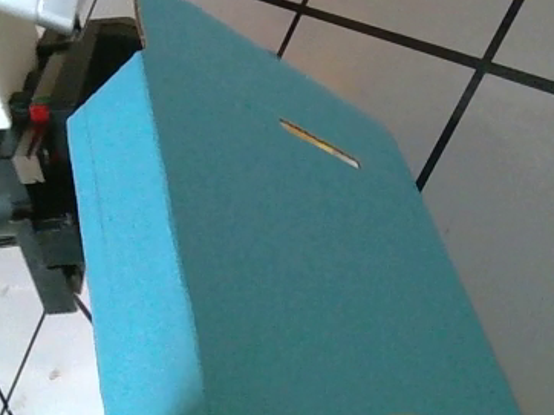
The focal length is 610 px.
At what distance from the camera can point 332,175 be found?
16.6 cm

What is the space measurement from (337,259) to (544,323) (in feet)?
0.27

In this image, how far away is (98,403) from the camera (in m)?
0.33

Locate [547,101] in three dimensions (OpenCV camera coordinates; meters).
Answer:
(0.087, -0.034, 0.198)

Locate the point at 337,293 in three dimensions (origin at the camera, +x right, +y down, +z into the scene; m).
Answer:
(0.013, 0.019, 0.135)

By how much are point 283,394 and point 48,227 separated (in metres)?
0.10

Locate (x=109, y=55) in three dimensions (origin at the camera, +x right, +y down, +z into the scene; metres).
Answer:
(-0.056, -0.050, 0.200)

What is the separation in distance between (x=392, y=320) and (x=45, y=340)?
29.3 cm

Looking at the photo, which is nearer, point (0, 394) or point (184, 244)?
point (184, 244)

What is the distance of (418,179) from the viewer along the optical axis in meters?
0.22

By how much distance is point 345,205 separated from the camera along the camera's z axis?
16.2 centimetres

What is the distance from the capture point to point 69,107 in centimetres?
16.9

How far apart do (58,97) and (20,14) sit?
2.4cm

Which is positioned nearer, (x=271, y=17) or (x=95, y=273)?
(x=95, y=273)

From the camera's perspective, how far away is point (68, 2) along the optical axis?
0.537ft

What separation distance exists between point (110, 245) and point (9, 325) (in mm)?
346

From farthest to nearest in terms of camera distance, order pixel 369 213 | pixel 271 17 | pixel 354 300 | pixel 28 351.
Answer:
pixel 28 351, pixel 271 17, pixel 369 213, pixel 354 300

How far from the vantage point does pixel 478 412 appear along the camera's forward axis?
0.16 meters

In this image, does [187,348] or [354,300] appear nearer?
[187,348]

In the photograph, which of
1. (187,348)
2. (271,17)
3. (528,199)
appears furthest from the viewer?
(271,17)

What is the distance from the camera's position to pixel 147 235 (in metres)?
0.11

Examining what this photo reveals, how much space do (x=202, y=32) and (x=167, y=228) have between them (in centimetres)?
6.7

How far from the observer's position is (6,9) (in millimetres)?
163
